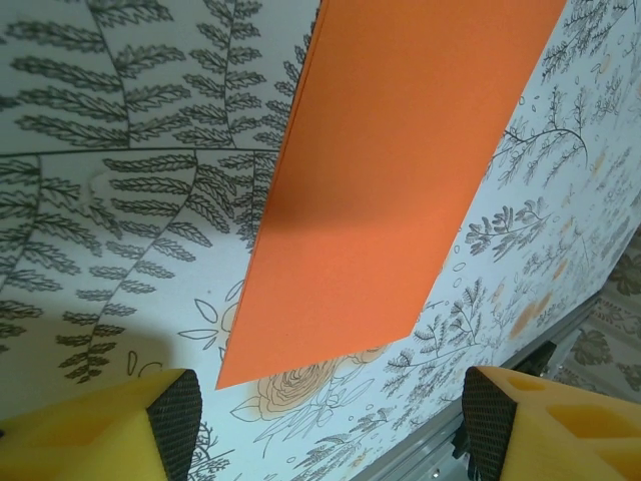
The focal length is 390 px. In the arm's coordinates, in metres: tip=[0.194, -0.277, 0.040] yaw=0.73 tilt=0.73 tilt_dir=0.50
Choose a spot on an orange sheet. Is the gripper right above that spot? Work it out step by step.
Orange sheet: pixel (411, 87)
Where the gripper would land: (266, 321)
Error right in the picture ≈ 0.053 m
Error up in the picture ≈ 0.056 m
Picture right, in the arm's axes = (cos(yaw), sin(yaw)) = (cos(0.73), sin(0.73)) = (0.745, 0.667)
Picture up, in the arm's axes = (-sin(yaw), cos(yaw)) = (-0.667, 0.745)
Move = error right × picture right + error up × picture up = 0.053 × (0.745, 0.667) + 0.056 × (-0.667, 0.745) = (0.002, 0.077) m
Goal = tip + move = (0.194, -0.277) + (0.002, 0.077) = (0.196, -0.200) m
Length of the move = √(0.002² + 0.077²) = 0.077 m
Lined up (within 0.02 m)? 0.077 ≥ 0.02, so no
